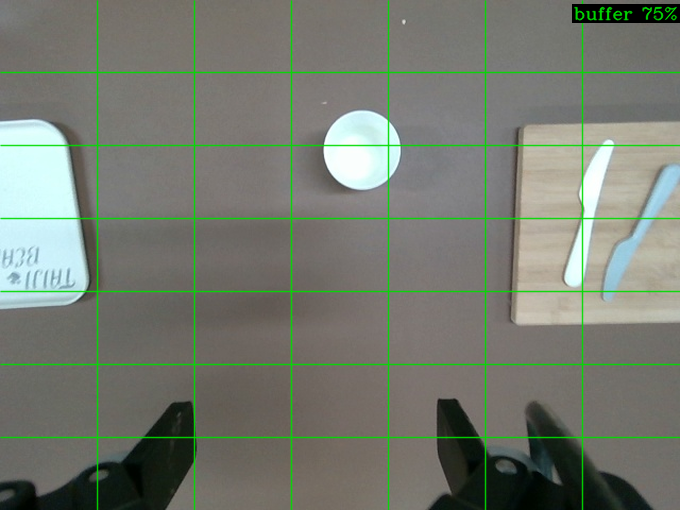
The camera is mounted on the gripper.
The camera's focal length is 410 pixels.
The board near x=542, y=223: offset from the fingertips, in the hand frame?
250 millimetres right / 61 millimetres up / 327 millimetres forward.
